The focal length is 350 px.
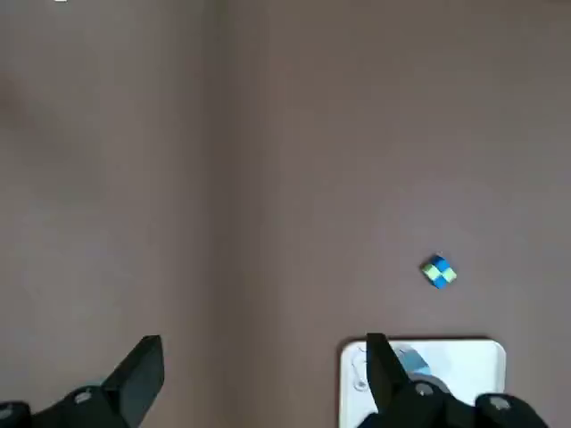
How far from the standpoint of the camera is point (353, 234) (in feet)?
2.016

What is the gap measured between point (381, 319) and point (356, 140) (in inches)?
12.88

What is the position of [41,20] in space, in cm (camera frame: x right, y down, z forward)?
(-40.5, -32.2, 56.8)

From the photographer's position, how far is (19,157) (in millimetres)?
588

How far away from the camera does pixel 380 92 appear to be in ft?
1.939

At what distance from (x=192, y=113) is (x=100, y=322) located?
40.8 cm

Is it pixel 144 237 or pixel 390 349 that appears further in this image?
pixel 144 237

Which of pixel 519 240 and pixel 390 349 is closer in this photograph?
pixel 390 349

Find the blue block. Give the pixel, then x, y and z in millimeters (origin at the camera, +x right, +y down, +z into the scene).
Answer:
(412, 358), at (230, 262, 628)

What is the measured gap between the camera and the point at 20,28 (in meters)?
0.569

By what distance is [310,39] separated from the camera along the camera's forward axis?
0.580m

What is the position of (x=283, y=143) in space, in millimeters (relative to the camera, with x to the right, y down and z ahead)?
(-6, -125, 596)

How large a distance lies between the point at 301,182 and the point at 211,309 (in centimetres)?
28.0

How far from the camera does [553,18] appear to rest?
0.586 meters

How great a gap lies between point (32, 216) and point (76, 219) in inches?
2.98

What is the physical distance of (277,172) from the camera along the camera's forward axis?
0.601m

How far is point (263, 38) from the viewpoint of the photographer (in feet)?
1.896

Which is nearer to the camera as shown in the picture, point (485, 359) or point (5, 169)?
point (5, 169)
